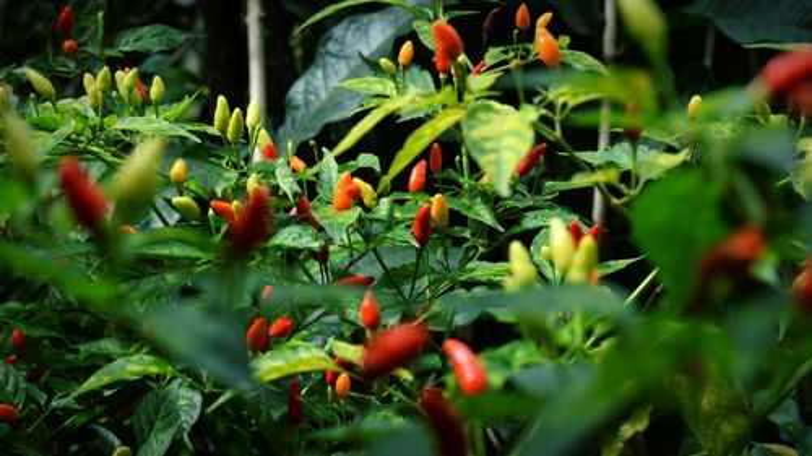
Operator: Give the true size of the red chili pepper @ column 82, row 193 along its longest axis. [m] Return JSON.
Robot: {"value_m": 0.028}
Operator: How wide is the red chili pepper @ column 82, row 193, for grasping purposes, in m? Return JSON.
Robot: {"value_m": 0.011}
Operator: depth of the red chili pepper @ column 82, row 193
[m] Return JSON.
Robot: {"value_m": 0.522}
